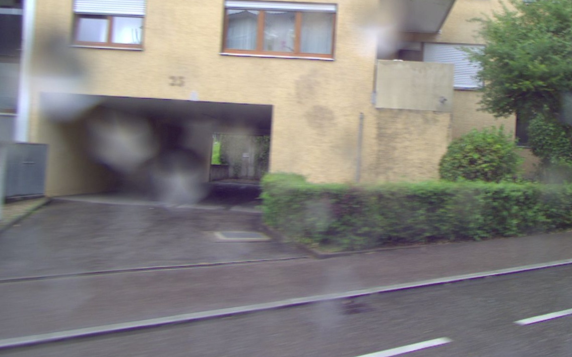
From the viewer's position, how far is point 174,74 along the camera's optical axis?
512 inches

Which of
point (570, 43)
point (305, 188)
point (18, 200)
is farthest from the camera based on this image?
point (18, 200)

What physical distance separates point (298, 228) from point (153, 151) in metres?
13.6

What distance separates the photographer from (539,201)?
9.84 m

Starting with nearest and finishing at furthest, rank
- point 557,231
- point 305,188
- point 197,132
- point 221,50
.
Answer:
point 305,188 → point 557,231 → point 221,50 → point 197,132

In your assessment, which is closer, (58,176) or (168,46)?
(168,46)

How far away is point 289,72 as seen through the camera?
12.6 m

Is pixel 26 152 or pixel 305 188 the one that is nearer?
pixel 305 188

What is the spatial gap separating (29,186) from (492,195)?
424 inches

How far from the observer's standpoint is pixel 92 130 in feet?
54.1

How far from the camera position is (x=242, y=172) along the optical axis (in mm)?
32212

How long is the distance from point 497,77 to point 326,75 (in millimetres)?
4109

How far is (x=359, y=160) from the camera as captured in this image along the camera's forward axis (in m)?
12.4

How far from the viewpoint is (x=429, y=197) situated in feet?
27.7

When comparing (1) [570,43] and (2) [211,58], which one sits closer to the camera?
(1) [570,43]

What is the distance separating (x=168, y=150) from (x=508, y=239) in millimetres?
16703

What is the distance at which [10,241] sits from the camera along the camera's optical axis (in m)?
8.20

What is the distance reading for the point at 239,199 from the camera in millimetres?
15809

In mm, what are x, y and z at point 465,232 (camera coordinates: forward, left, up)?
(9094, -3387, -988)

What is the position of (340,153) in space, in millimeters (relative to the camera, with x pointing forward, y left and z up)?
(12441, -1388, 599)

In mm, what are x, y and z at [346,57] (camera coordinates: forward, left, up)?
(12348, -1541, 2952)

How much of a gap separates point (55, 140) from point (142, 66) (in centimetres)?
358

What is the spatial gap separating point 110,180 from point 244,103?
6635 millimetres
